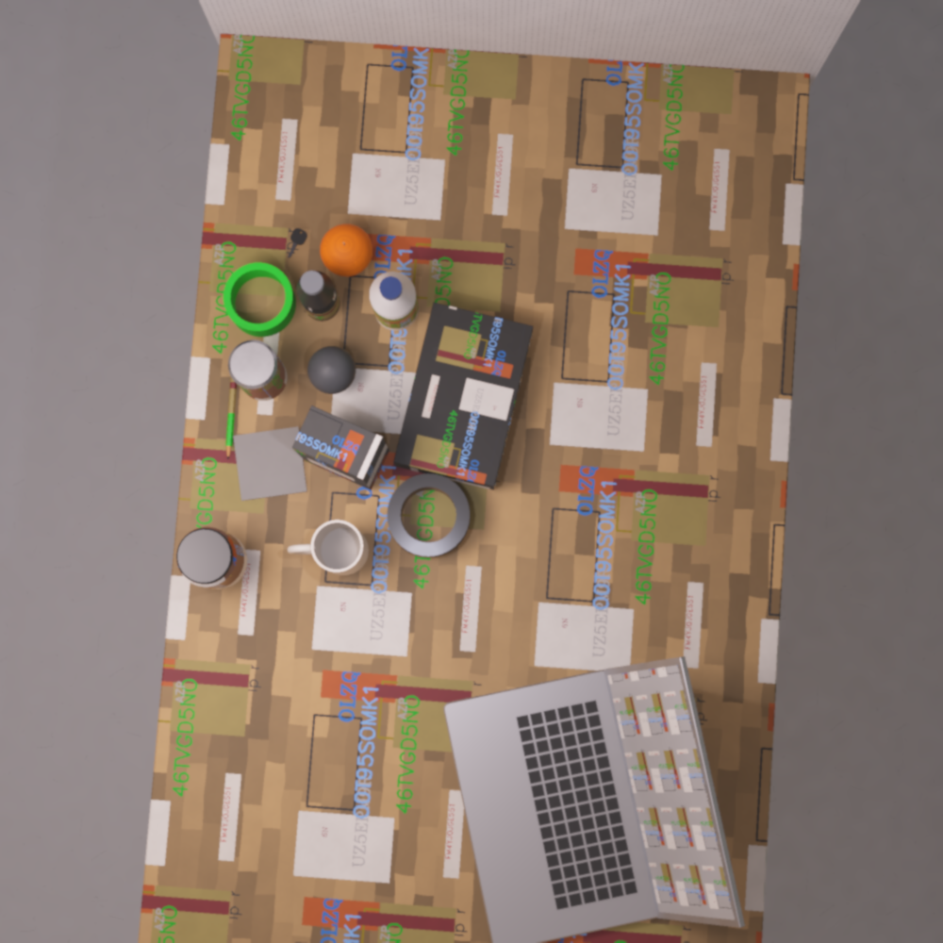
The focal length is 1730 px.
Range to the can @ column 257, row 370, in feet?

7.5 ft

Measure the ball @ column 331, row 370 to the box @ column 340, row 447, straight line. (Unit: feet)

0.5 ft

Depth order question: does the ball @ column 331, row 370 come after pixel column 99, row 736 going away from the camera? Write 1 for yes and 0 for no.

0

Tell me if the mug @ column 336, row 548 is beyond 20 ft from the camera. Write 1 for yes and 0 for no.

0

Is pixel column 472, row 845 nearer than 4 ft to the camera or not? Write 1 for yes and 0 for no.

0

